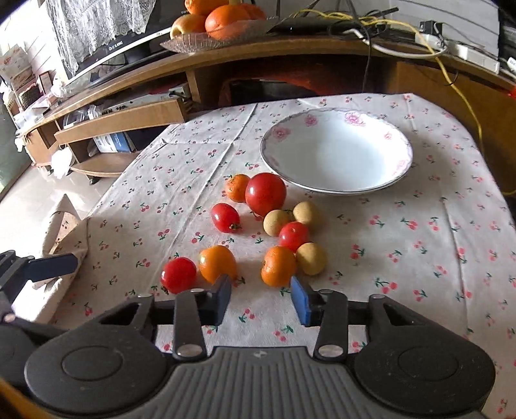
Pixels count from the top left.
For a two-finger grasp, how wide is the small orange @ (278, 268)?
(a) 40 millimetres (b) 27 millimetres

b

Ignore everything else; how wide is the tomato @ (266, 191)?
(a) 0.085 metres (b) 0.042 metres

b

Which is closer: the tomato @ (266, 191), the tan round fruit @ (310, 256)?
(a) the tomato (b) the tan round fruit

b

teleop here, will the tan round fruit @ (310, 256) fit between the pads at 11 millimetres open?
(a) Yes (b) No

b

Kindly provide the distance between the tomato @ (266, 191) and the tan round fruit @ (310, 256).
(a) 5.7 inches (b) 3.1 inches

b

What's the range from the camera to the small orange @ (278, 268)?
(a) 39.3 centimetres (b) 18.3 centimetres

b

